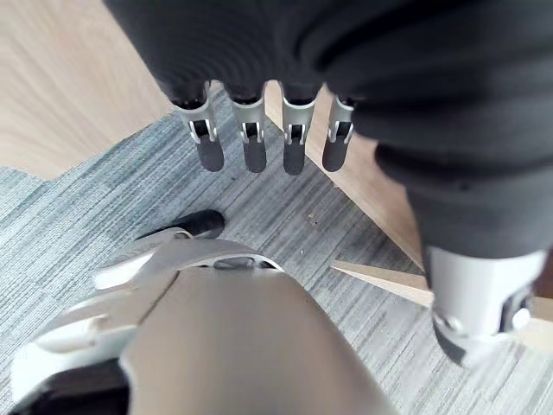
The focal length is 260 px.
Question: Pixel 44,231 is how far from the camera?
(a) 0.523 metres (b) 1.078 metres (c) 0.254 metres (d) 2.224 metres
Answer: (a) 0.523 metres

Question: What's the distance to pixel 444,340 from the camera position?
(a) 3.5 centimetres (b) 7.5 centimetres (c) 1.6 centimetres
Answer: (b) 7.5 centimetres

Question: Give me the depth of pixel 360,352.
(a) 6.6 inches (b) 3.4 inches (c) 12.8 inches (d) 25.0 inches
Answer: (d) 25.0 inches

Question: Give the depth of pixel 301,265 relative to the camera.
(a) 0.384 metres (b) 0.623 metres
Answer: (b) 0.623 metres

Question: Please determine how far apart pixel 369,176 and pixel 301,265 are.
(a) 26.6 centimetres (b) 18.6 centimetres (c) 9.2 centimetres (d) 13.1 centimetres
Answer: (a) 26.6 centimetres

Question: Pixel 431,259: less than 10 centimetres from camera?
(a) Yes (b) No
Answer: (a) Yes

